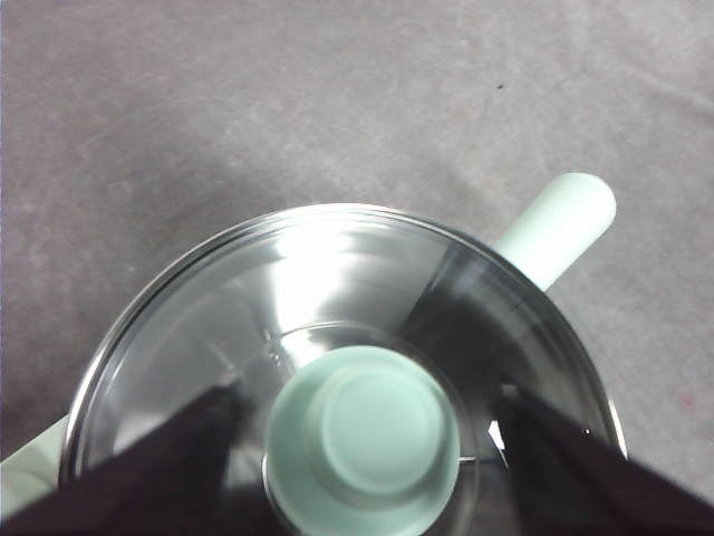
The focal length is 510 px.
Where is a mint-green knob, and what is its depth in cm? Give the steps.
Location: (363, 434)
Edges: (266, 441), (460, 441)
Size in the image = 460 - 266 = 194 px
True size ≈ 4.4 cm
Depth = focal length · true size / size in the image = 510 · 4.4 / 194 = 11.6 cm
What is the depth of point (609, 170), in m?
0.382
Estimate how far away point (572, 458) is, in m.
0.082
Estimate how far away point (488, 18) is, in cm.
43.1
